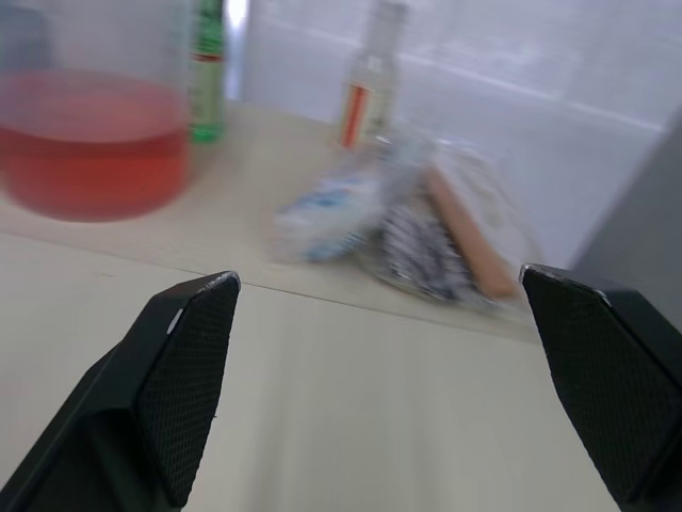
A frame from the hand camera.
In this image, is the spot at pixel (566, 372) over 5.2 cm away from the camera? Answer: Yep.
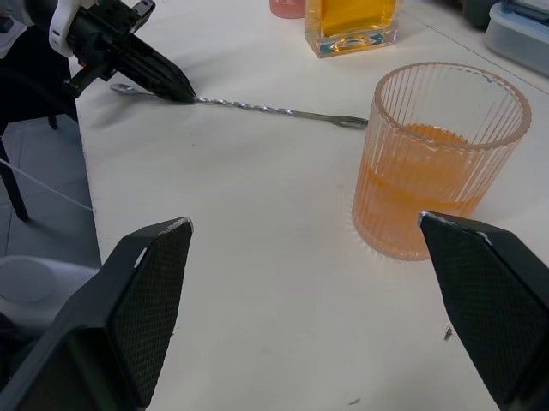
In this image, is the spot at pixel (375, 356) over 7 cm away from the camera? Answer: Yep.
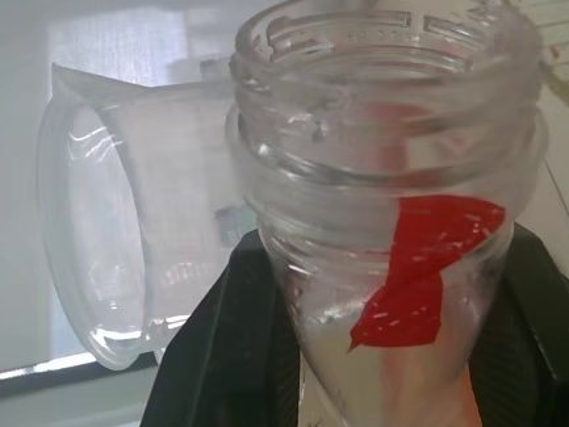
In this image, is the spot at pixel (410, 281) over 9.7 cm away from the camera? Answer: Nope.
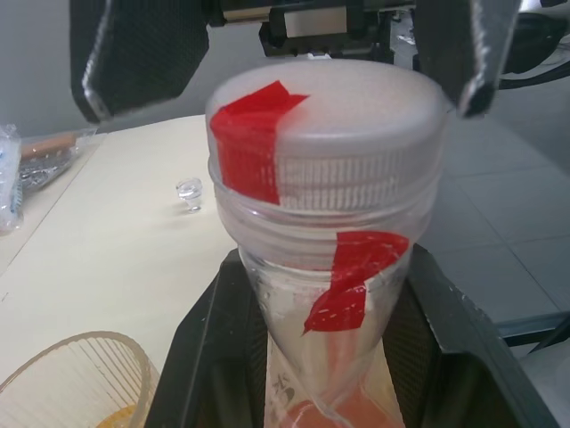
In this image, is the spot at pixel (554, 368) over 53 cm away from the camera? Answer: Nope.
